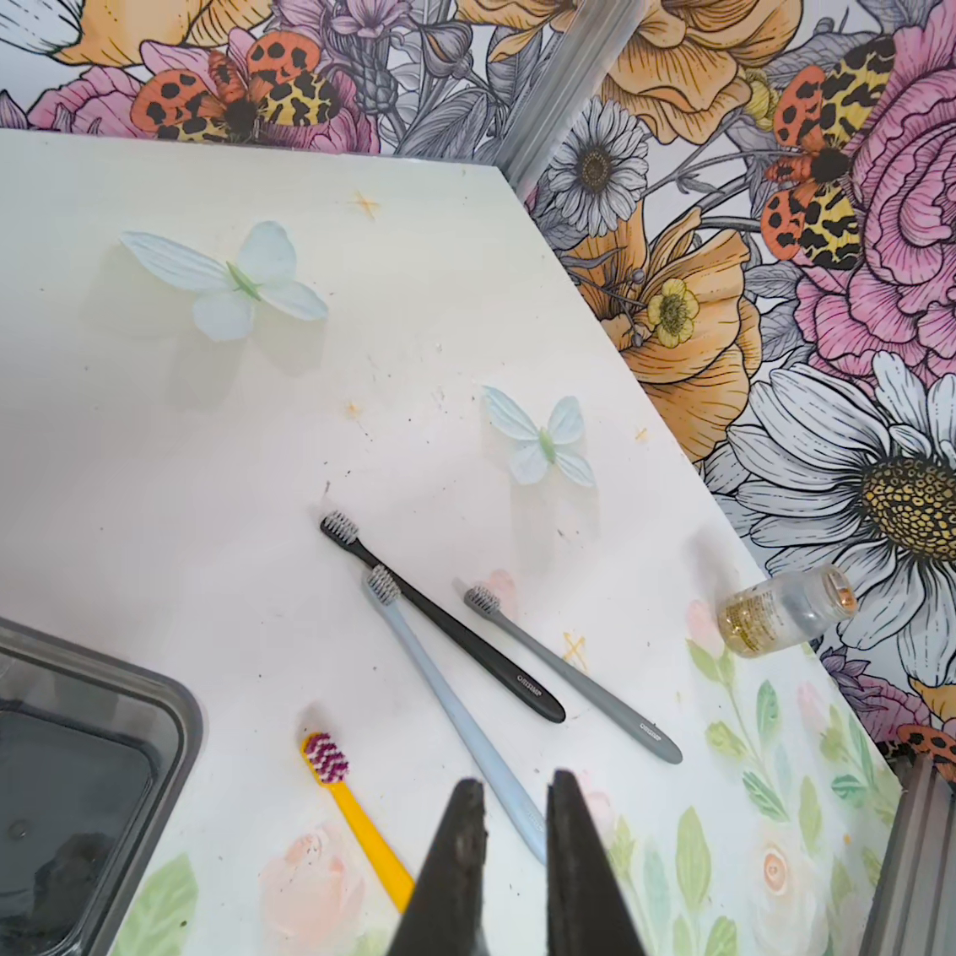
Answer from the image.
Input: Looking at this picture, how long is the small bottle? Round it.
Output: Roughly 4 in.
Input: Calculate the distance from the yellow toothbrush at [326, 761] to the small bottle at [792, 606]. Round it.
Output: Roughly 14 in.
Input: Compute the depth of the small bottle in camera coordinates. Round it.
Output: Roughly 17 in.
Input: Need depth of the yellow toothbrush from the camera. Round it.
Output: Roughly 10 in.
